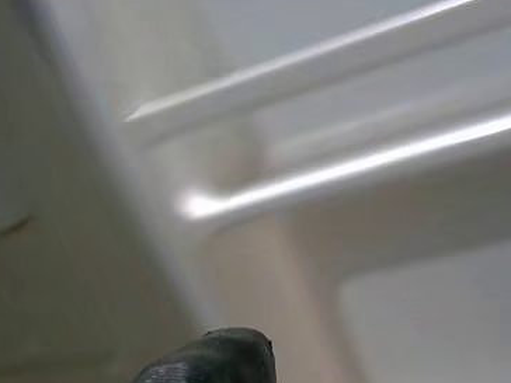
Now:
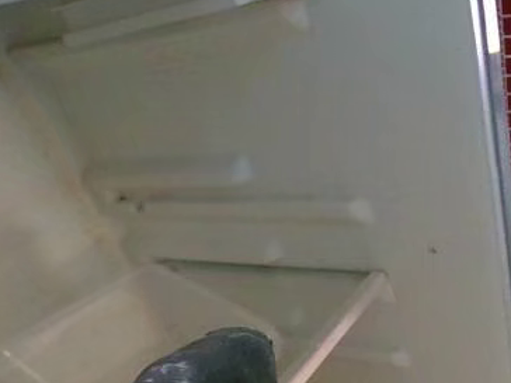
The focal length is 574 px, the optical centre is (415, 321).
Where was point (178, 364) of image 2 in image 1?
on the gripper
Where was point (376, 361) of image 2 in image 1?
out of view
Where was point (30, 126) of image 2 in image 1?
out of view
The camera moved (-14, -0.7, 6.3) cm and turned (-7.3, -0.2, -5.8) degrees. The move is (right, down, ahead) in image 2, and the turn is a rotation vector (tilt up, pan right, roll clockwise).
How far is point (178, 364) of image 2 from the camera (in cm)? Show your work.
Match in image 1: it moves with the camera, so can't triangulate
Estimated depth ≈ 7.4 cm
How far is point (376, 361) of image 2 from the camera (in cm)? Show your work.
Match in image 1: out of view, so can't triangulate
Estimated depth ≈ 45.0 cm
